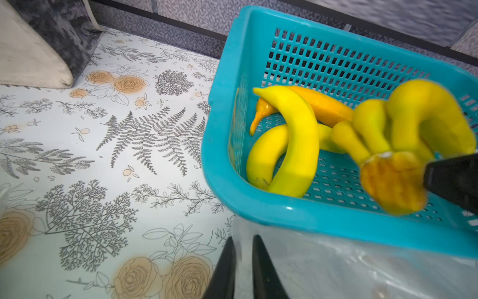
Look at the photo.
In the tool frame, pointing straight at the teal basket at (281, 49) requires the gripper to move up.
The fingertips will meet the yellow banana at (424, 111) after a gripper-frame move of 13.0 cm right, 5.6 cm up and 5.5 cm forward.
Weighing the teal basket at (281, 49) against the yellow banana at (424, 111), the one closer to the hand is the yellow banana.
